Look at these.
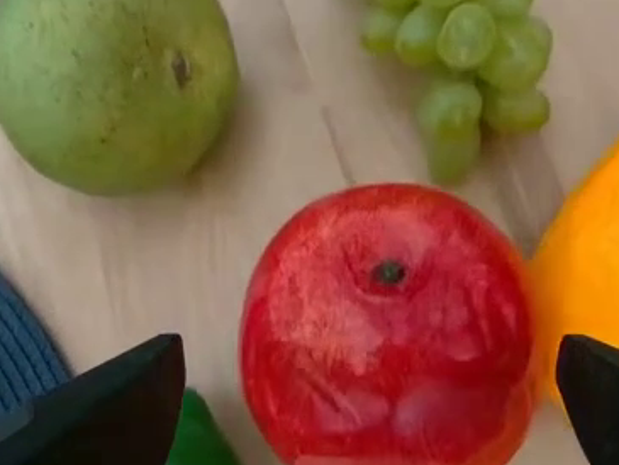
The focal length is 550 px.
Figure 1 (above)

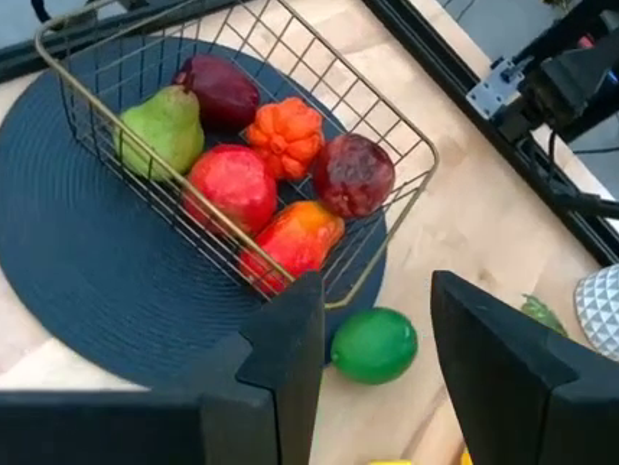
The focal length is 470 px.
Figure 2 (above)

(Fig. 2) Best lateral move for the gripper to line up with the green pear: left.
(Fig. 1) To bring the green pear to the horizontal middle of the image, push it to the right.
